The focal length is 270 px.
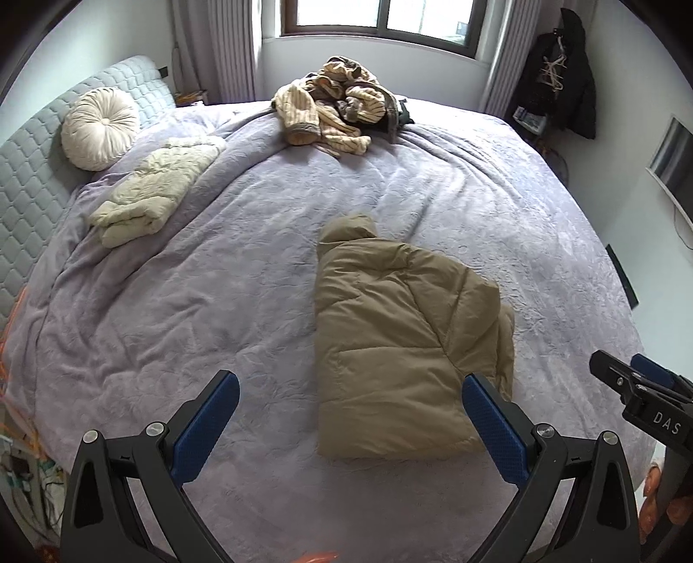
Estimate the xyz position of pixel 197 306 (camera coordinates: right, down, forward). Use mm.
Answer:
(-288, 20, 453)

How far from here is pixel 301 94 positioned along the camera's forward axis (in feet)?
2.380

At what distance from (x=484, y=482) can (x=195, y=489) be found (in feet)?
1.425

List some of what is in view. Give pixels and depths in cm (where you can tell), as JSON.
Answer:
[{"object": "tan puffer jacket", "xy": [389, 338], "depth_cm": 31.9}, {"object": "round cushion", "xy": [99, 127]}, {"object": "lilac bed cover", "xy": [216, 282], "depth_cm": 48.5}, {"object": "folded cream jacket", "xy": [151, 190], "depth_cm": 47.8}, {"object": "headboard", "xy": [26, 173]}]

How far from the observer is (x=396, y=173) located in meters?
0.702

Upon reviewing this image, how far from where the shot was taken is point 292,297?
47.4 centimetres

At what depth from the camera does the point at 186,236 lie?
53.9cm

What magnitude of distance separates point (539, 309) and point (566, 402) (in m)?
0.213

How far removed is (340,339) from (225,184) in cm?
55.9

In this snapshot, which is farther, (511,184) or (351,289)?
(511,184)

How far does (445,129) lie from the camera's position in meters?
0.922

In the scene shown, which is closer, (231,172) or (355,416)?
(355,416)

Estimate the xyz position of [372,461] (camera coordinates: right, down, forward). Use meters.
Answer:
(0.032, 0.231, 0.323)

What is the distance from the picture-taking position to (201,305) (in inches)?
17.85

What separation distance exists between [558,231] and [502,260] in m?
0.340

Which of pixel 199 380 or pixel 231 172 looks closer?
pixel 199 380

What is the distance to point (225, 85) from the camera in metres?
1.271

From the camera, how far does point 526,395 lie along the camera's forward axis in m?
0.379
